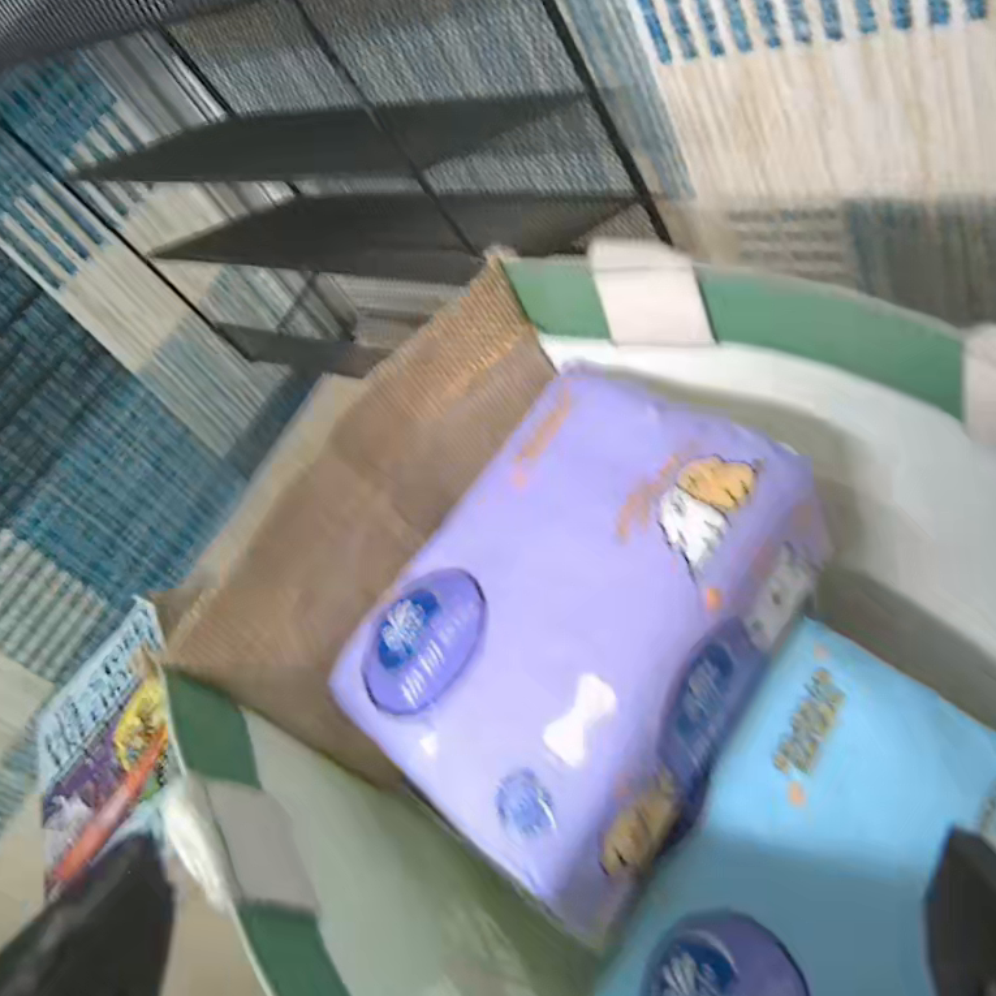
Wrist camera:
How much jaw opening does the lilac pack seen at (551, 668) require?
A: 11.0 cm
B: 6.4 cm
A

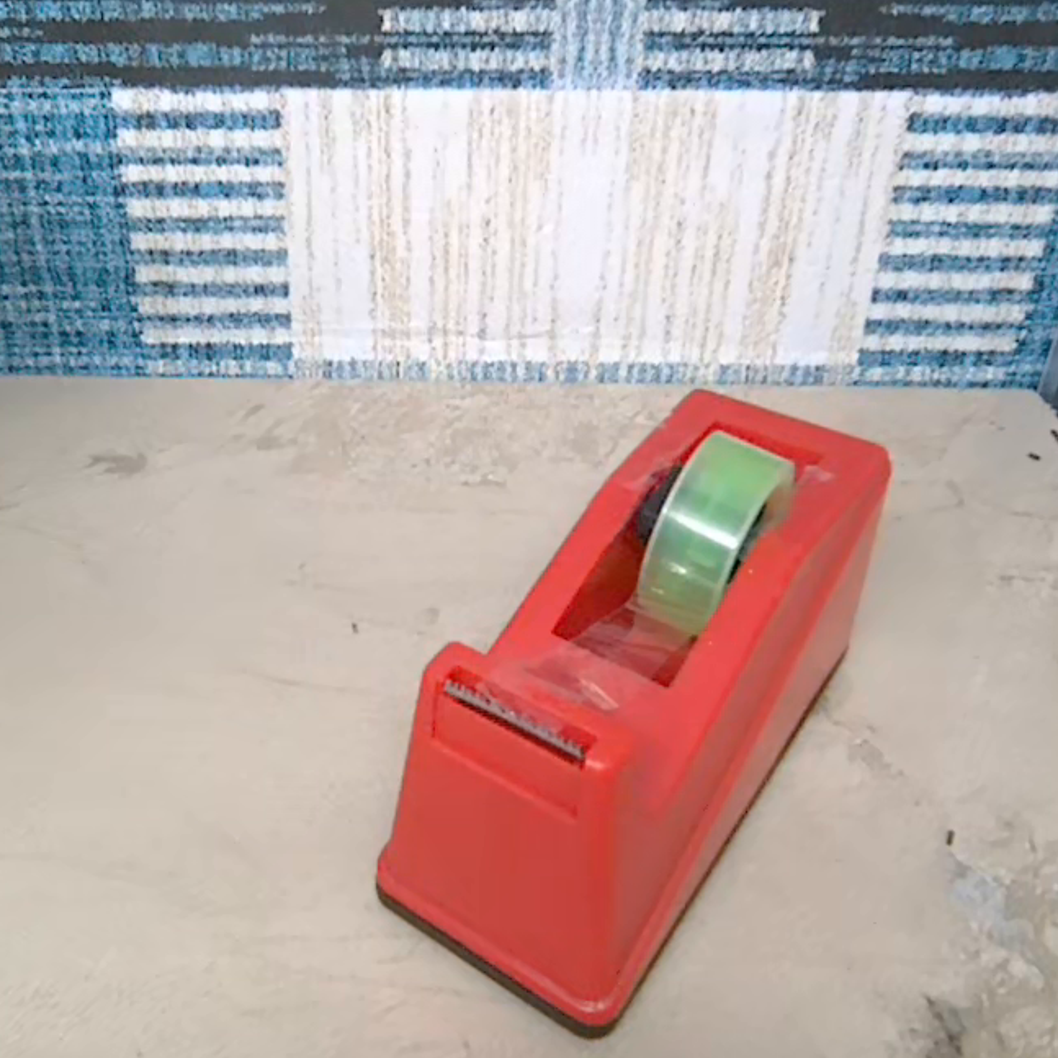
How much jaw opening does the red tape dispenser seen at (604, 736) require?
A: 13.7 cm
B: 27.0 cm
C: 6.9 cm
C

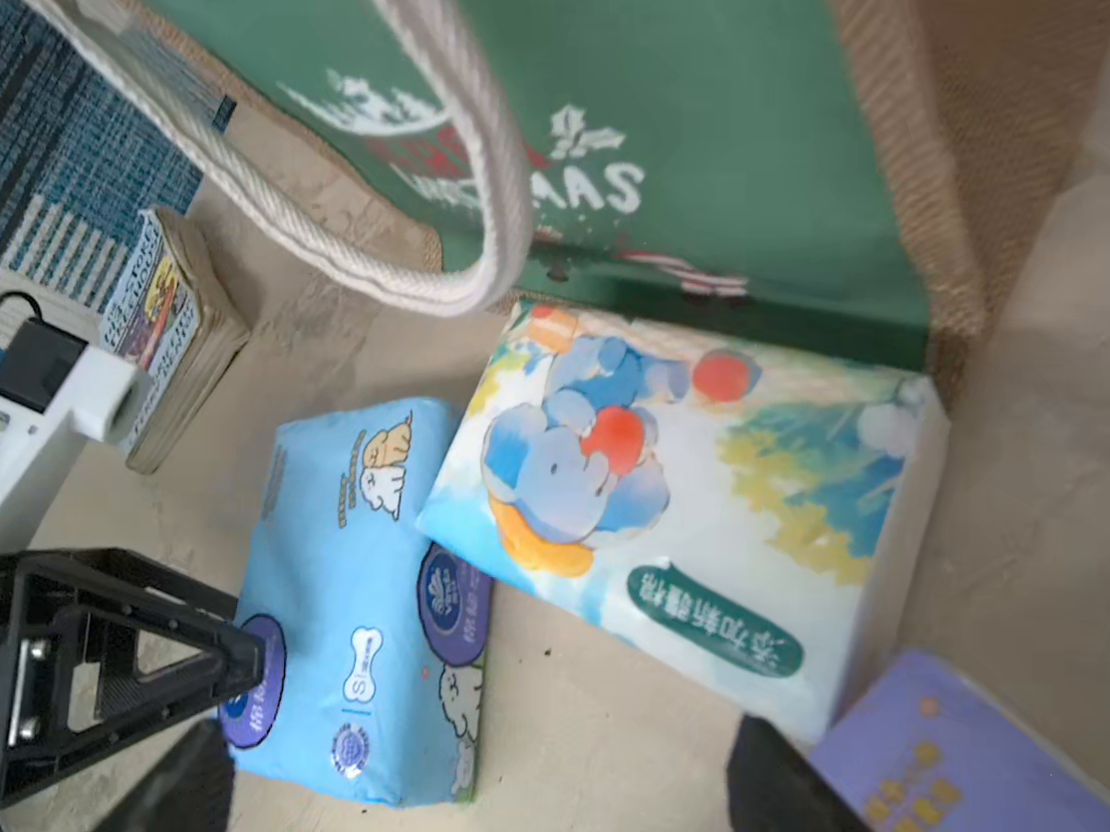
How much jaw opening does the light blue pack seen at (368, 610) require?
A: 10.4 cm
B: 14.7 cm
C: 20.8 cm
A

